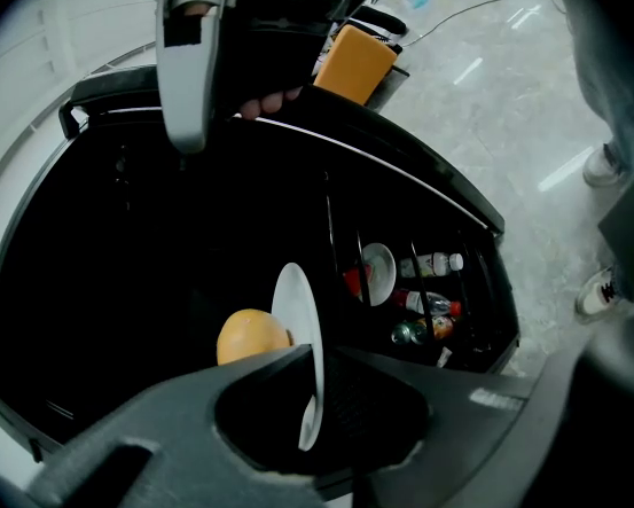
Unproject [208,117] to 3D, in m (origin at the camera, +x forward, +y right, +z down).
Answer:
(0.065, -0.053, -0.069)

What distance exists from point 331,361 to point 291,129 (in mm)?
245

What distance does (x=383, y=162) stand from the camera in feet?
0.80

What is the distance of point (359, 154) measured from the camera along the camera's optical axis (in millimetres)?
228

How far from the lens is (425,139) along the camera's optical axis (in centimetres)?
73.1

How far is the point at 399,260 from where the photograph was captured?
1.613ft

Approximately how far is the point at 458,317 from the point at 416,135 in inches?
36.40

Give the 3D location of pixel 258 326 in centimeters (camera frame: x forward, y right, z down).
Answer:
(12.2, -4.5, 5.6)

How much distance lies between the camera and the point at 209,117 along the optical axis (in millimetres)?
66

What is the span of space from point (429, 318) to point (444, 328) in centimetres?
15.8

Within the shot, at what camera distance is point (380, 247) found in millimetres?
377

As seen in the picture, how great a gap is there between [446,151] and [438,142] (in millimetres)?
77

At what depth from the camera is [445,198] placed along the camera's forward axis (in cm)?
30.6

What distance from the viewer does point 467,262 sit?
363 millimetres

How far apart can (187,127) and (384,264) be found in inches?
14.93

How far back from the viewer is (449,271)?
37.4cm

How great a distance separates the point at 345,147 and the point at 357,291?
1.010ft

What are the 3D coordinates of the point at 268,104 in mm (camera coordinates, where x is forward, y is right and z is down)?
(89, -29, -96)
